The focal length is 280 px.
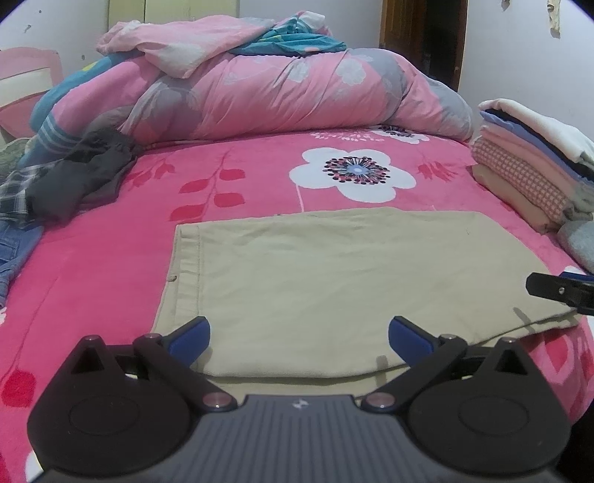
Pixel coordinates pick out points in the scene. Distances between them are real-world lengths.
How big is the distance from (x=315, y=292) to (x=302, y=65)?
0.652 meters

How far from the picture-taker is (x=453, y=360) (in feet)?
0.238

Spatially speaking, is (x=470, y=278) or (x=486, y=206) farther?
(x=486, y=206)

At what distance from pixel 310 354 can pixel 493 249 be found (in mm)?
273

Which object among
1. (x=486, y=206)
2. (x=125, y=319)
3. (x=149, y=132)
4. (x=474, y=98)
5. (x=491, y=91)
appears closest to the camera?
(x=125, y=319)

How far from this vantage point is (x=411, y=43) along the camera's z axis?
1785 mm

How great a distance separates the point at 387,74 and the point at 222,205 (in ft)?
2.195

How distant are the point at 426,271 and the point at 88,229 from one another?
43.9 centimetres

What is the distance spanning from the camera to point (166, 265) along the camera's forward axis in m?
0.270

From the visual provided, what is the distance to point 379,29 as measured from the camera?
164.1 cm

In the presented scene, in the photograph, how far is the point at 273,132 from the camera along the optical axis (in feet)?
2.130

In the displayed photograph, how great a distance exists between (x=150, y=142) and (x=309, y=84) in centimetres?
41.8

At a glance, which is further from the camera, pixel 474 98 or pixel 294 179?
pixel 474 98

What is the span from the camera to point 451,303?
0.690ft

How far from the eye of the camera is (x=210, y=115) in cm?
55.0

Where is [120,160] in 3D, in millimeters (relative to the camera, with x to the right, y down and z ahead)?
(-370, -196, 462)

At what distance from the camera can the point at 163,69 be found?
45.6 cm

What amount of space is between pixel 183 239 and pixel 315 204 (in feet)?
0.686

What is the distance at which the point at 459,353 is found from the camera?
7.5cm

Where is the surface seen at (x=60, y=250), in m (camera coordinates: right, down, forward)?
(-0.326, -0.006, 0.274)

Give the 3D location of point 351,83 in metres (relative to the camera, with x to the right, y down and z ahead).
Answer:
(0.141, -0.460, 0.634)

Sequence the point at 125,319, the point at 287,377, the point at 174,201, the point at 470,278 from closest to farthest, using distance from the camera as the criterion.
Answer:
the point at 287,377 < the point at 125,319 < the point at 470,278 < the point at 174,201

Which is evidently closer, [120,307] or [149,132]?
[120,307]
